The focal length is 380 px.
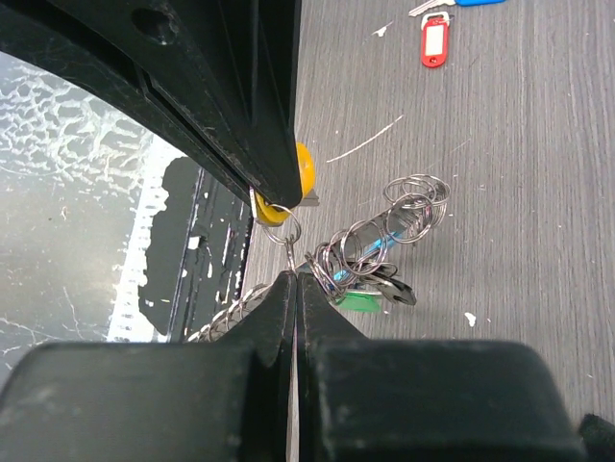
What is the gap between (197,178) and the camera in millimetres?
378

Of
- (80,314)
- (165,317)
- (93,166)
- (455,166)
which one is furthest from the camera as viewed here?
(93,166)

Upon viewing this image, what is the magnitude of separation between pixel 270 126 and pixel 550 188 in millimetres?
262

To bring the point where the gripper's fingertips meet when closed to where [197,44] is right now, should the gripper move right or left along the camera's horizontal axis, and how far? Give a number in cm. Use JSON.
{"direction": "left", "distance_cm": 2.3}

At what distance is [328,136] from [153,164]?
187 mm

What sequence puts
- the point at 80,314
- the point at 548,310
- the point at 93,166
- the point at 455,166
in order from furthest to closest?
the point at 93,166 → the point at 80,314 → the point at 455,166 → the point at 548,310

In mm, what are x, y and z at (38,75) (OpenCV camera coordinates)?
(-340, -206, 481)

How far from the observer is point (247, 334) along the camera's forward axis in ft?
0.281

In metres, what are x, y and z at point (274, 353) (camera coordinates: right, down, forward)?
(-0.005, 0.022, 0.071)

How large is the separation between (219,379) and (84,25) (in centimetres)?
9.2

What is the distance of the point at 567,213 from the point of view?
0.936ft

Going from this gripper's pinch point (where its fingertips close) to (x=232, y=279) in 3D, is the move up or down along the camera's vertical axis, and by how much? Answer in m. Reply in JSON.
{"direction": "down", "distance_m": 0.022}

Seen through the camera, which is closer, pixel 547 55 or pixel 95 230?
pixel 547 55

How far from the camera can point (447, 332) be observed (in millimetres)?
287

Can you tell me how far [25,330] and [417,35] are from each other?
19.39 inches

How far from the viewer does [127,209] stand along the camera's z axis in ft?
1.285

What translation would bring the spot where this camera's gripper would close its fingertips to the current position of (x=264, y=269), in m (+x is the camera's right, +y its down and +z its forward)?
(-0.032, 0.012, 0.189)

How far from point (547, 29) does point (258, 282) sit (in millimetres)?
335

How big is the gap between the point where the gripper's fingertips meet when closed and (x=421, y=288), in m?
0.181

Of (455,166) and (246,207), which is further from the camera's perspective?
(246,207)

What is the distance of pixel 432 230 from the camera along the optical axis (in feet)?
1.011

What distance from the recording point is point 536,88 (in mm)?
314

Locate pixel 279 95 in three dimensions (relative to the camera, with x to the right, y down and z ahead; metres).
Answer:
(-0.008, -0.050, 0.135)

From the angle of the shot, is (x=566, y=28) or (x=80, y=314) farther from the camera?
(x=80, y=314)

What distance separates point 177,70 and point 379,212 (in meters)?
0.252

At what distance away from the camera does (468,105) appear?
0.326 meters

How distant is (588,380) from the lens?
0.257 m
